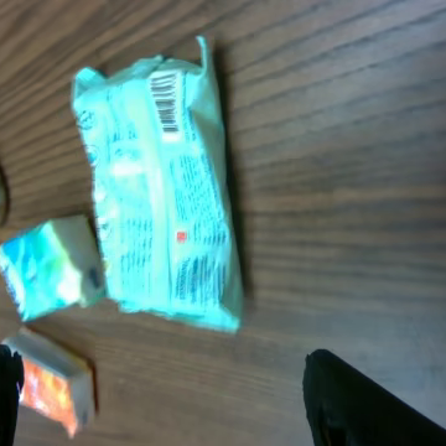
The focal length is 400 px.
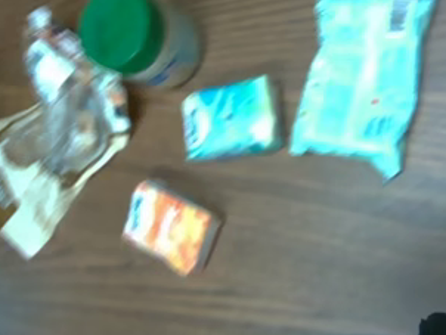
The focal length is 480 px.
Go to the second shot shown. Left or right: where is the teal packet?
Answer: Right.
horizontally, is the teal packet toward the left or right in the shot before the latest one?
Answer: Left.
